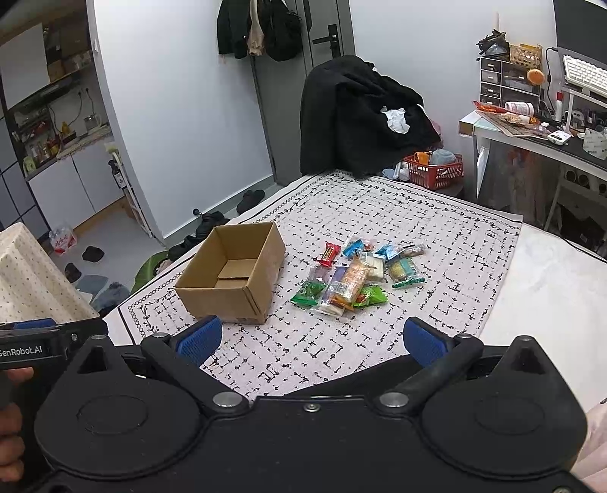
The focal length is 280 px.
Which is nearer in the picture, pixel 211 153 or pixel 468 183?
pixel 468 183

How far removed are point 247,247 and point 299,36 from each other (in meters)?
1.228

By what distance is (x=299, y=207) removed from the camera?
78.3 cm

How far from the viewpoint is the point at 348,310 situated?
0.474 meters

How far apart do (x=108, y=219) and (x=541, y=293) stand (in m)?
2.775

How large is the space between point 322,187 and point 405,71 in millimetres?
679

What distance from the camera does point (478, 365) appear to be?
76mm

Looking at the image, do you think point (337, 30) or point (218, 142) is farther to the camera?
point (218, 142)

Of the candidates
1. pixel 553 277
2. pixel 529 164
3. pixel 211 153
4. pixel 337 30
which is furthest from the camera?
pixel 211 153

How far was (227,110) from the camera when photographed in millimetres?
1523

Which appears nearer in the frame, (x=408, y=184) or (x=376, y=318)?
(x=376, y=318)

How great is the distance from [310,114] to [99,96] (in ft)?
8.617

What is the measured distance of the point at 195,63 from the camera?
123.5 cm

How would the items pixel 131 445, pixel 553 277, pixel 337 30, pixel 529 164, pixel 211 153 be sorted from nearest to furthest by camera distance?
pixel 131 445
pixel 553 277
pixel 529 164
pixel 337 30
pixel 211 153

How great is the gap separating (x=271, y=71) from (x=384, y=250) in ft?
4.745

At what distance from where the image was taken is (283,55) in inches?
48.26

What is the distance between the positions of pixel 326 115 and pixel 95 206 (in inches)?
92.64

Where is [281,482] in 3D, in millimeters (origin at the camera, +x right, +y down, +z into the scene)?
(-5, 38, 35)

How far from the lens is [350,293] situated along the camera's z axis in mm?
446

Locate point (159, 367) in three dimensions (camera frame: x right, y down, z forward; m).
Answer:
(-0.043, 0.033, 0.067)

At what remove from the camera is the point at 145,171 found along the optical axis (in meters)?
1.295

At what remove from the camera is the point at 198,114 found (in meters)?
1.392

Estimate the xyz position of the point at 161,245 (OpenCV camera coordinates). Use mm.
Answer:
(-925, -31, 1568)
